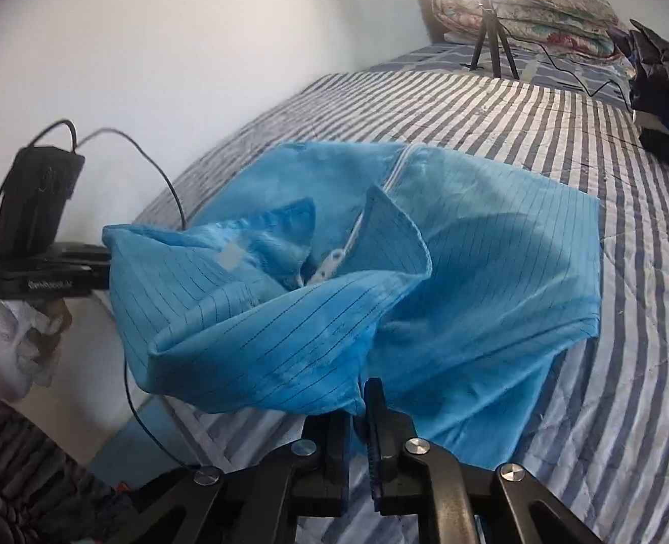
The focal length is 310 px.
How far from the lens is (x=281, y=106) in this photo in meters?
0.66

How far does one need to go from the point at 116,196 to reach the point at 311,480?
0.62m

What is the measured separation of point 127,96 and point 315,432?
64.4 centimetres

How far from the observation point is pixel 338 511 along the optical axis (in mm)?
60

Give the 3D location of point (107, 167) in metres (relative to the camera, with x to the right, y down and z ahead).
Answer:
(-0.426, -0.205, 0.450)

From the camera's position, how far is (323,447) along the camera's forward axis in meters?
0.08

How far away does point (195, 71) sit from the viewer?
1.660 feet

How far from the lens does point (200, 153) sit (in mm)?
596

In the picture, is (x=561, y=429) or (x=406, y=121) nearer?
(x=561, y=429)

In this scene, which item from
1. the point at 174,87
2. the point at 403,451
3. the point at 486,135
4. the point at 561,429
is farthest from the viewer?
the point at 174,87

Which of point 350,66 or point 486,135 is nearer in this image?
point 486,135

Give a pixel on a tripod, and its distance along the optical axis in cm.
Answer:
[493, 47], 47.7 cm

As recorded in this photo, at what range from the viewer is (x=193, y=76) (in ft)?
1.67

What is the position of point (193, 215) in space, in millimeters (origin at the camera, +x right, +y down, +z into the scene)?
(-214, -89, 438)

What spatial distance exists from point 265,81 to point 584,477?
0.85 metres

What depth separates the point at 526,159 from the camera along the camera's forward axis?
322 millimetres

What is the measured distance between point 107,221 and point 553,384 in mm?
694

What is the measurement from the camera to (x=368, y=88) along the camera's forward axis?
0.60 m
